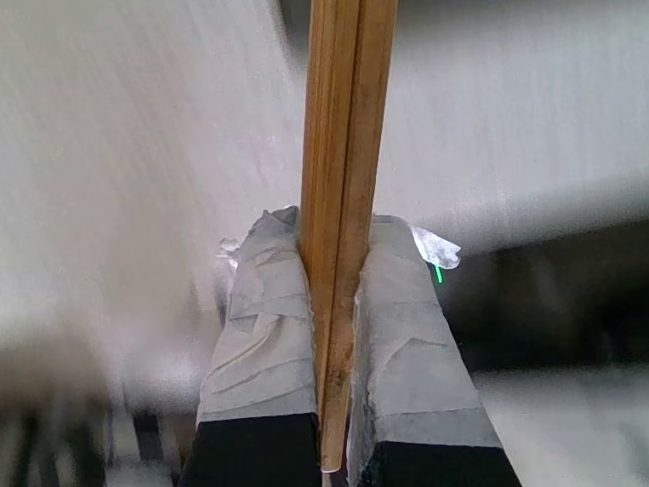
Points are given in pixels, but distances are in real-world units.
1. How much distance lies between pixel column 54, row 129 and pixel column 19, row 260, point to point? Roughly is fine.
79 mm
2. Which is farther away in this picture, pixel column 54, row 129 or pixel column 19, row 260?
pixel column 19, row 260
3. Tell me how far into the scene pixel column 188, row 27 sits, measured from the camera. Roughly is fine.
208 mm
